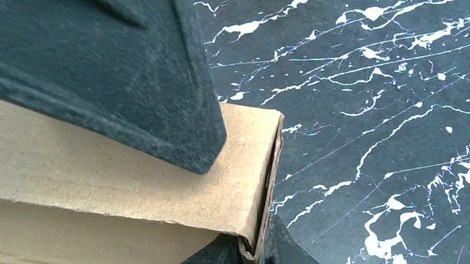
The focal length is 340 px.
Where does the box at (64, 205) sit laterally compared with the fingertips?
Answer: 5.0 cm to the left
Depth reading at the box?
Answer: 9.3 cm
